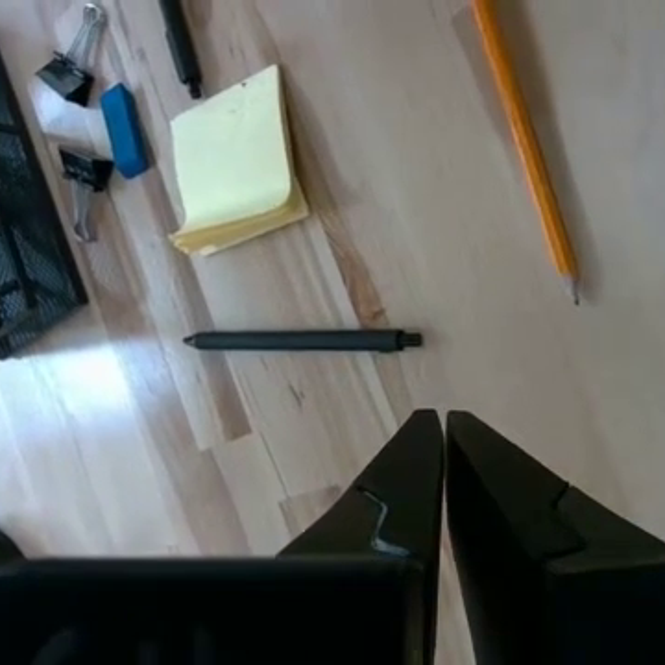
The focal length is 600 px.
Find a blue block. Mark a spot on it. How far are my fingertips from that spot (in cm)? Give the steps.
Where the fingertips would meet: pixel (453, 442), depth ≈ 11.0 cm
Blue block: pixel (120, 111), depth ≈ 33.6 cm
Ahead = object depth − fingertip depth = 33.6 − 11.0 = 22.6 cm
Right of the fingertips ≈ -16.7 cm
Down from the fingertips ≈ -14.7 cm
Distance = √(ahead² + right² + down²) = √(22.6² + (-16.7)² + (-14.7)²) = 31.7 cm
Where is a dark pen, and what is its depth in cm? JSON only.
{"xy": [181, 47], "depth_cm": 31.2}
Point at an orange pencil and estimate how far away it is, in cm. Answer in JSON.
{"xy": [564, 257], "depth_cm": 23.3}
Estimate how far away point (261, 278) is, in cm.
31.0
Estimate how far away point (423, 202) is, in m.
0.263
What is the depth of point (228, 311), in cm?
32.4
